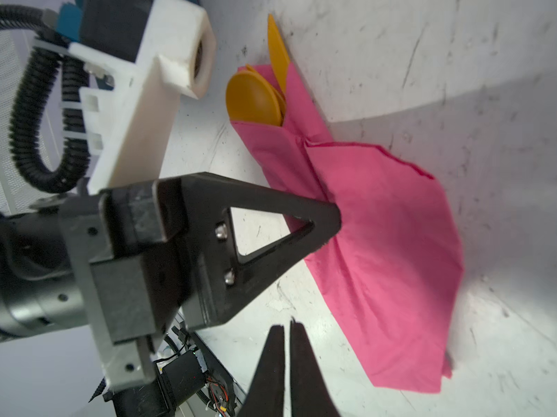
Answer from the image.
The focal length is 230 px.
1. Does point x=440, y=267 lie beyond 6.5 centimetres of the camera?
yes
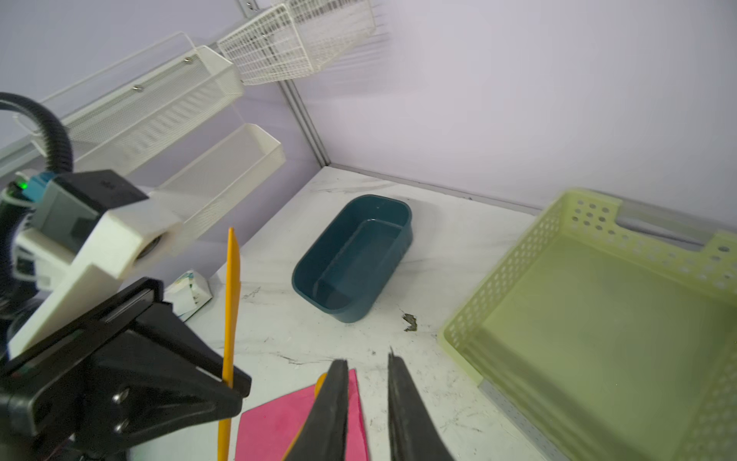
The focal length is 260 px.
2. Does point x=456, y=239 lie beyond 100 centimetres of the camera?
no
